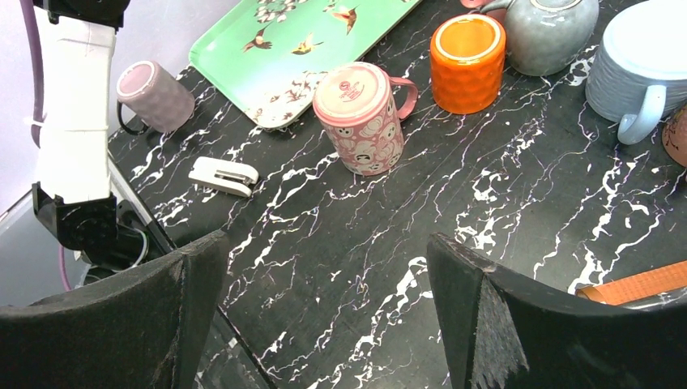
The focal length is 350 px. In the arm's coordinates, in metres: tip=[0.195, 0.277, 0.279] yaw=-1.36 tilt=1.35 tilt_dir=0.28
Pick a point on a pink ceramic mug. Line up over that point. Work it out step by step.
Pink ceramic mug: pixel (354, 104)
Spot straight below the gripper: (409, 321)
Error right in the picture ≈ -0.021 m
Error up in the picture ≈ 0.200 m
Picture right, in the arm's axes = (cos(yaw), sin(yaw)) = (cos(-1.36), sin(-1.36)) = (0.209, -0.978)
Picture up, in the arm's axes = (-sin(yaw), cos(yaw)) = (0.978, 0.209)
Move = error right × picture right + error up × picture up = -0.021 × (0.209, -0.978) + 0.200 × (0.978, 0.209) = (0.191, 0.062) m
Goal = tip + move = (0.195, 0.277) + (0.191, 0.062) = (0.386, 0.339) m
Distance to move = √(0.191² + 0.062²) = 0.201 m
Lined up to begin with (within 0.02 m)? 0.201 ≥ 0.02, so no
